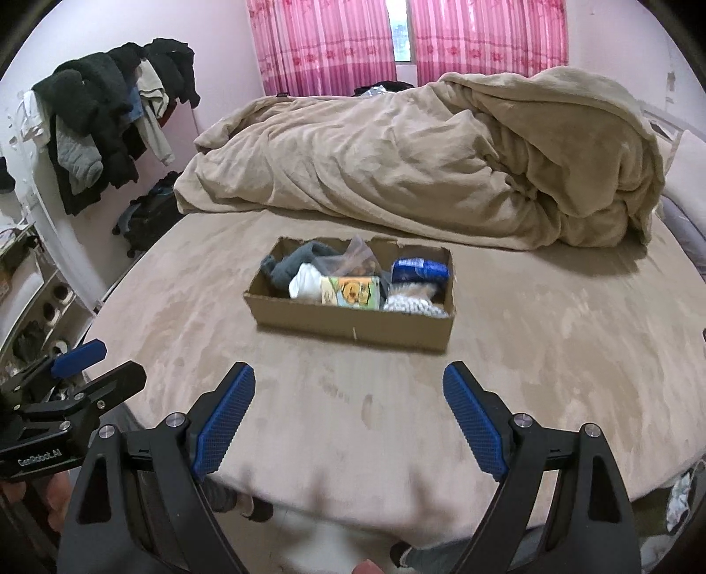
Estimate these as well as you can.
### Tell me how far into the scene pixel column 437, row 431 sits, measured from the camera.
0.248 m

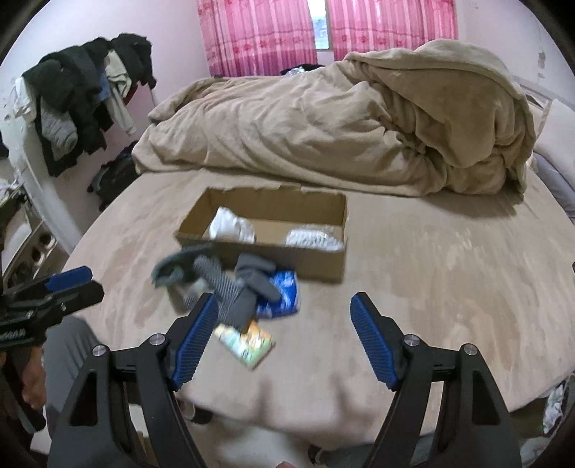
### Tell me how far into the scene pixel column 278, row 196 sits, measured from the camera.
0.367 m

